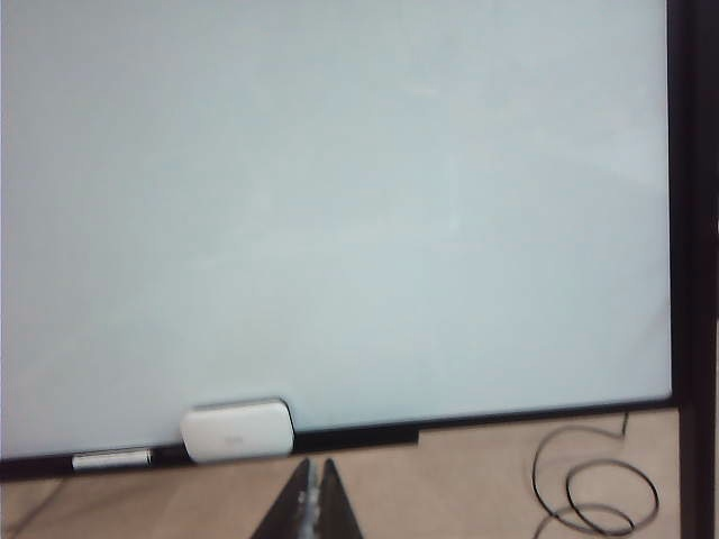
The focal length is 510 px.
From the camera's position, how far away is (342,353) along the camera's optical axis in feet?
1.885

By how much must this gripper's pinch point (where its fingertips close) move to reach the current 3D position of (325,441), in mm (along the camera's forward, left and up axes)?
(500, 39, -166)

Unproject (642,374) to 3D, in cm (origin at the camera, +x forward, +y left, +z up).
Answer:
(54.5, -29.3, -11.3)

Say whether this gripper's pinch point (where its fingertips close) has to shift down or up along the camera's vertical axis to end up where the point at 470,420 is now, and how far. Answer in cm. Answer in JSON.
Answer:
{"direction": "down", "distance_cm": 13.7}

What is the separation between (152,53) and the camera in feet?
1.622

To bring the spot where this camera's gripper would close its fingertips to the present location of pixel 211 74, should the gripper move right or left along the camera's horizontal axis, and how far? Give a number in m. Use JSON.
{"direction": "left", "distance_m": 0.140}

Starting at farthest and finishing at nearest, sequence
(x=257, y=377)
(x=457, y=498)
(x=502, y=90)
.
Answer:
(x=457, y=498), (x=257, y=377), (x=502, y=90)

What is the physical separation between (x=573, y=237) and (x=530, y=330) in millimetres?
107

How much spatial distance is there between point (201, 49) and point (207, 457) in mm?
446

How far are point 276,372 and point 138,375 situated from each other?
0.169 metres

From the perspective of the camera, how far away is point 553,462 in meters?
1.453

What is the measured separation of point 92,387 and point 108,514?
1.280m

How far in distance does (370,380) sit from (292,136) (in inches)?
11.01

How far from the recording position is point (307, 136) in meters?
0.504

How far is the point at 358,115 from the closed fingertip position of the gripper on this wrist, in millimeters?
438

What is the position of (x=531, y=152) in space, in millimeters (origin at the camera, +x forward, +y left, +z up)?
(487, -158, 110)

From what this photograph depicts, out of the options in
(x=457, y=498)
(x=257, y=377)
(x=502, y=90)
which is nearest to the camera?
(x=502, y=90)

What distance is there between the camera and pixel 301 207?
527 mm

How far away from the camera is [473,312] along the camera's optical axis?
0.543m

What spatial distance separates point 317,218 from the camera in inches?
20.82

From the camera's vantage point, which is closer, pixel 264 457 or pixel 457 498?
pixel 264 457

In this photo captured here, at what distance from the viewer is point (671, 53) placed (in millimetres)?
446

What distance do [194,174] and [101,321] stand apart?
215 mm

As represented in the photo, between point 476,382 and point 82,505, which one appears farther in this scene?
point 82,505

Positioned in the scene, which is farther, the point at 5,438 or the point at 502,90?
the point at 5,438

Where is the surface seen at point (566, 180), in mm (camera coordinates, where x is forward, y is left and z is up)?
(492, -192, 84)

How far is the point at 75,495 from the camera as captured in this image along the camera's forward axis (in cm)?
175.9
